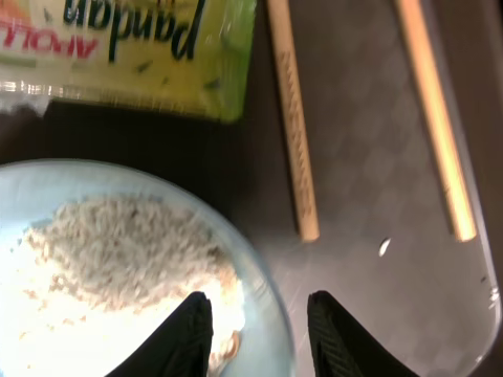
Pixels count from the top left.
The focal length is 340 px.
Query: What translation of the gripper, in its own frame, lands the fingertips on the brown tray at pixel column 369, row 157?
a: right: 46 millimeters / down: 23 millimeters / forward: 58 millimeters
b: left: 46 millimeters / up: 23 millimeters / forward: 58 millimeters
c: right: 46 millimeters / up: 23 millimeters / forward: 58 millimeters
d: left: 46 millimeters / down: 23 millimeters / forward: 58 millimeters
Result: c: right: 46 millimeters / up: 23 millimeters / forward: 58 millimeters
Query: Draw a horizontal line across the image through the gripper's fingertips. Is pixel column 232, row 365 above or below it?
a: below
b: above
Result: a: below
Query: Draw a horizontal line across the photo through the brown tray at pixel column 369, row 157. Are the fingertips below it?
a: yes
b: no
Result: a: yes
